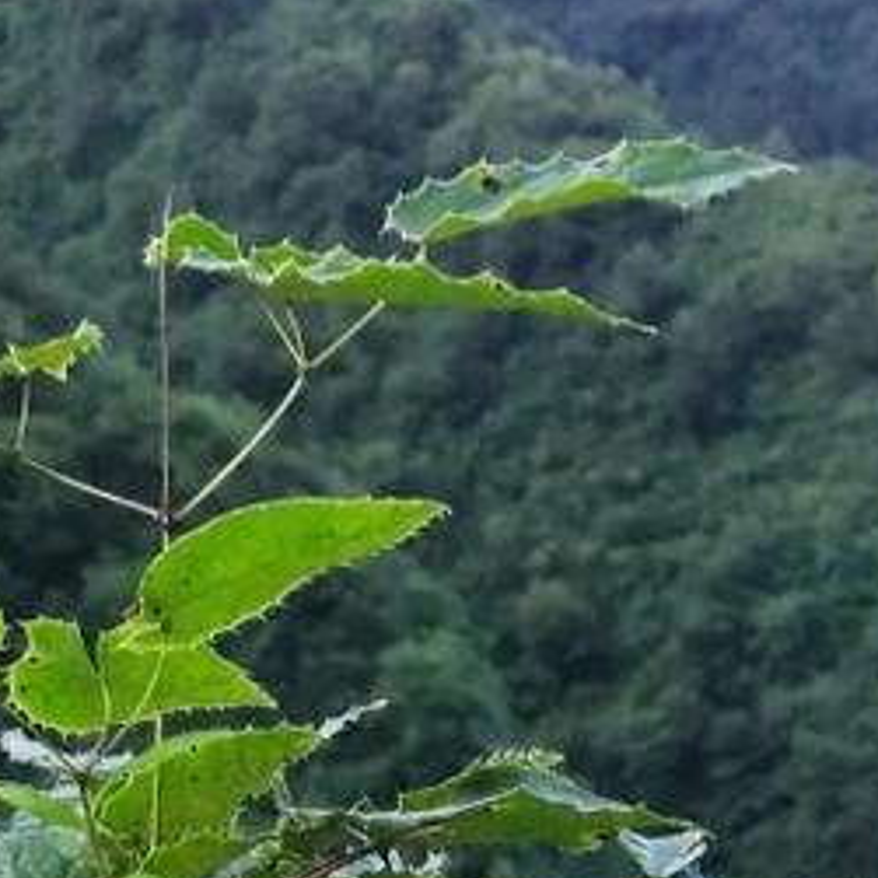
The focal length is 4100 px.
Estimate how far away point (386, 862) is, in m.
1.10
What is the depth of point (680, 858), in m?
1.11
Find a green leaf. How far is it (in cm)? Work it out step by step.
Pixel: (362, 278)
Edge pixels: (148, 246), (648, 327)
Apparent span = sqrt((648 - 148)^2 + (327 - 246)^2) = 507 px
Physical span ≈ 12.8 cm
Distance = focal length * physical span / apparent span = 4100 * 12.8 / 507 = 103.5 cm
